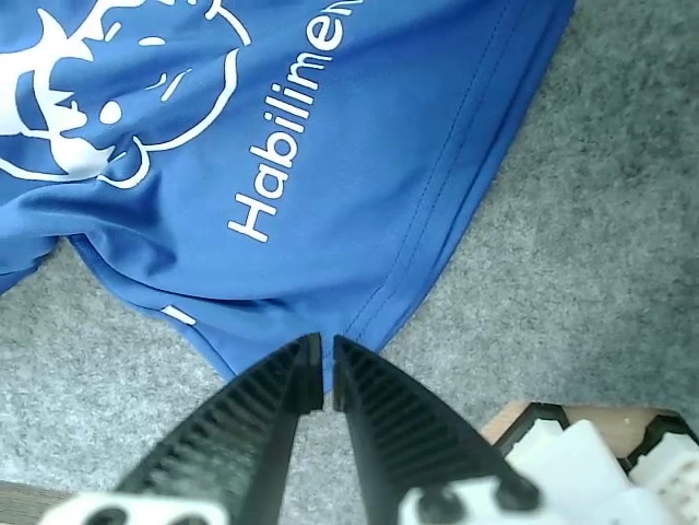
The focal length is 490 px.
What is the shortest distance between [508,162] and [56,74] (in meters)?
0.190

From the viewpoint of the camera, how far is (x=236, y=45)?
20.7 cm

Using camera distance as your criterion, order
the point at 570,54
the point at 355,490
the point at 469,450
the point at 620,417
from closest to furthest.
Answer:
the point at 469,450 → the point at 570,54 → the point at 620,417 → the point at 355,490

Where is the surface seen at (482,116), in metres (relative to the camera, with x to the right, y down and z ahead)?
(0.054, -0.059, 0.198)

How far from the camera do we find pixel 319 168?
0.215 meters

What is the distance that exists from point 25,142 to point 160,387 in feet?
0.432

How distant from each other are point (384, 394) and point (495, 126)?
5.21 inches

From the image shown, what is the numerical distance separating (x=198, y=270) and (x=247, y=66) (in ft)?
0.311

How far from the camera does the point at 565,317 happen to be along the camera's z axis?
8.48 inches

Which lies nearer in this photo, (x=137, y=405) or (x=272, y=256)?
(x=272, y=256)

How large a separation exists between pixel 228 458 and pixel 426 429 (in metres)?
0.037

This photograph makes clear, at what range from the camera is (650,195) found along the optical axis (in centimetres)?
19.9

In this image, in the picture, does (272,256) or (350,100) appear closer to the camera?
(350,100)

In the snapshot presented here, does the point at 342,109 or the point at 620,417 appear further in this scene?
the point at 620,417

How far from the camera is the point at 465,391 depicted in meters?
0.229

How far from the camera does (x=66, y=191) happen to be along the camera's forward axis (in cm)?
21.1

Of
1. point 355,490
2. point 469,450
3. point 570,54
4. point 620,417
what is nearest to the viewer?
point 469,450

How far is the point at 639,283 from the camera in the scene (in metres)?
0.208

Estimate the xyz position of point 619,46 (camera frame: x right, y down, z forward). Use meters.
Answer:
(0.103, -0.082, 0.188)

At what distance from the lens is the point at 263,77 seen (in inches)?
8.10

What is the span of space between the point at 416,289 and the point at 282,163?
0.082 meters

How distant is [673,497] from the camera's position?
0.696ft

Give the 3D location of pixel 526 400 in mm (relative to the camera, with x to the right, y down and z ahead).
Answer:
(81, 62, 225)
